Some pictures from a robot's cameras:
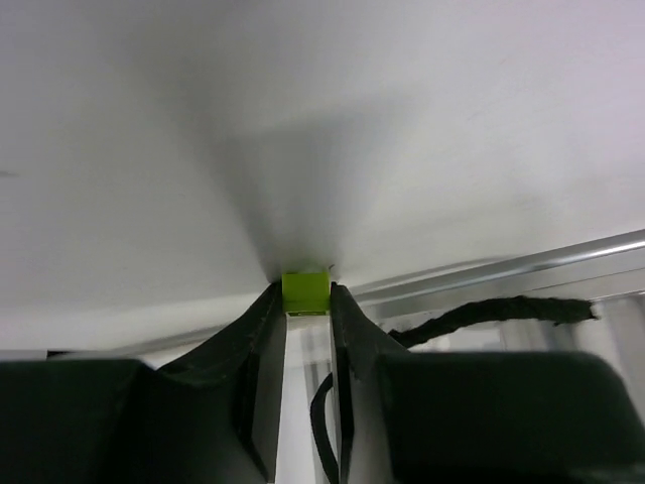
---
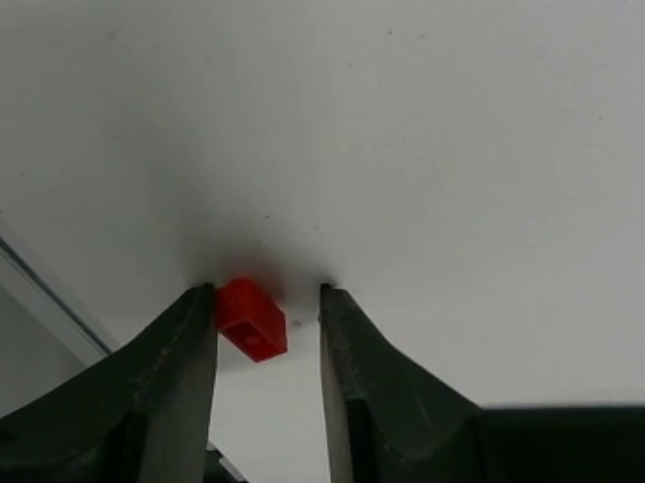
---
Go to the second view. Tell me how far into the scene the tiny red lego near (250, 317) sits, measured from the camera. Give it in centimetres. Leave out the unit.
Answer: 14.0
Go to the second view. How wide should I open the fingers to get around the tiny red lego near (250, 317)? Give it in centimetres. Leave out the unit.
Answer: 1.3
